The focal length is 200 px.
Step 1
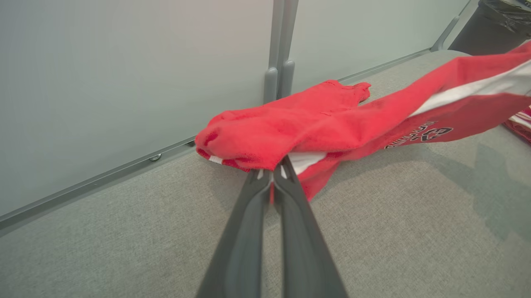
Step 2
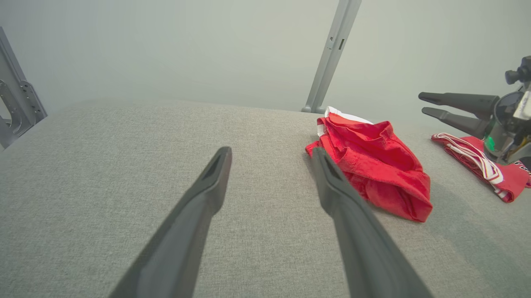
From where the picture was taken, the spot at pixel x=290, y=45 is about 67.2 cm away.
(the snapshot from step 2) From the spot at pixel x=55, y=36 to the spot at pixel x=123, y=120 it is 50.1 cm.
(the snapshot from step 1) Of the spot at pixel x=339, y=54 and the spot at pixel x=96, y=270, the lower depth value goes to the spot at pixel x=96, y=270.
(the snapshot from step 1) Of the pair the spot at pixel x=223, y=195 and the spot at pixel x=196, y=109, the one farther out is the spot at pixel x=196, y=109.
